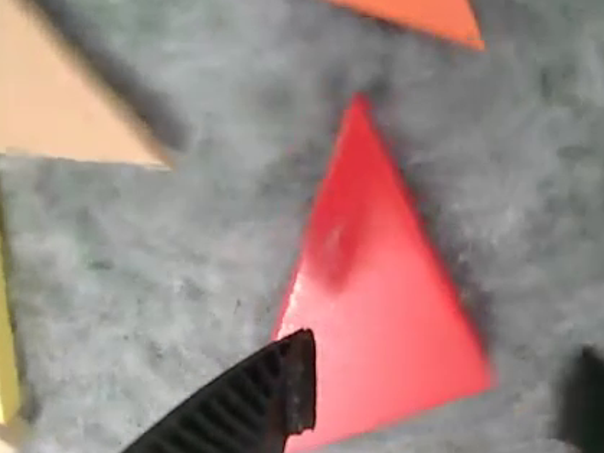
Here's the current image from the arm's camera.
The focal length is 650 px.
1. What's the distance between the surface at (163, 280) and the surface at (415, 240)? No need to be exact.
Roughly 0.06 m.
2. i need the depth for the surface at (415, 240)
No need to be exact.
Roughly 0.13 m.
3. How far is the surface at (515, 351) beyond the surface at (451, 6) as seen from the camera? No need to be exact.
Roughly 0.03 m.
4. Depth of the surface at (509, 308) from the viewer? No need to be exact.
Roughly 0.14 m.
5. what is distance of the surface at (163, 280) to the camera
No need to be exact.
Roughly 0.15 m.
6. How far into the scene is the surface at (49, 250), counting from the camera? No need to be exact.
Roughly 0.15 m.
